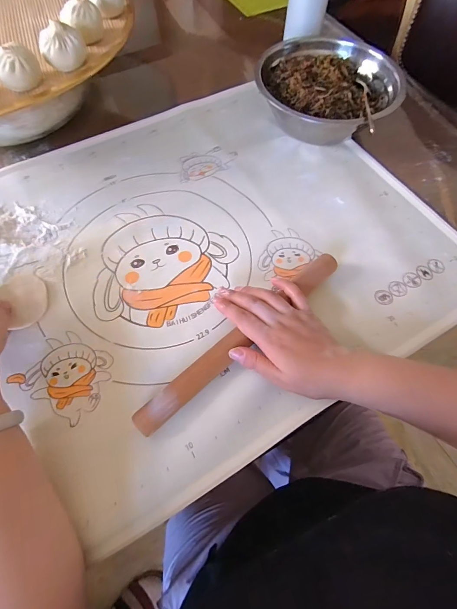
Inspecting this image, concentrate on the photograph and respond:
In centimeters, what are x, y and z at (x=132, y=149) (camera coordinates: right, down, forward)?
(-14.4, -23.2, 47.8)

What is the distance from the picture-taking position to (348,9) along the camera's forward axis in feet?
2.89

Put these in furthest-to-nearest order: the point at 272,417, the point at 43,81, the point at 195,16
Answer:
the point at 195,16 > the point at 43,81 > the point at 272,417

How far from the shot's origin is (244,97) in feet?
1.77

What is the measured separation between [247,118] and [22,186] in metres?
0.35

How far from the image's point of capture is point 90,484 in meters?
0.28

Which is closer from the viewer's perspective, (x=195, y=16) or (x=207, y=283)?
(x=207, y=283)

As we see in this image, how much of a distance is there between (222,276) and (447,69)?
1.00 metres

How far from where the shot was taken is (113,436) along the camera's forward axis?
0.993 feet

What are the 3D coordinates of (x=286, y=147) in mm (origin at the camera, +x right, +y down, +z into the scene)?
(87, -236, 482)

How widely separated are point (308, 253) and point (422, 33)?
966 millimetres

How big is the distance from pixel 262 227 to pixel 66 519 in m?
0.36

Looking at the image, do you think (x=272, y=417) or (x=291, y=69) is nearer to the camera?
(x=272, y=417)

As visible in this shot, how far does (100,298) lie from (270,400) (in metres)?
0.22

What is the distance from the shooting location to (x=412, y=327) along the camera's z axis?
350 mm

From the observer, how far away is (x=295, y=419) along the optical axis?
12.35 inches

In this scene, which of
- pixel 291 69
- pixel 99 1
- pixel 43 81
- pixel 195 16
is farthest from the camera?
pixel 195 16

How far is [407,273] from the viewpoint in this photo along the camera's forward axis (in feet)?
1.27

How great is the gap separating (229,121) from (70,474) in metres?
0.51

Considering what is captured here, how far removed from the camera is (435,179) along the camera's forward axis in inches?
17.96

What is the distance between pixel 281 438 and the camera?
30.9cm

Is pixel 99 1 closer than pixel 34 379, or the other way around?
pixel 34 379

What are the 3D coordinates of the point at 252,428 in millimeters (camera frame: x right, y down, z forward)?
(24, 119, 309)
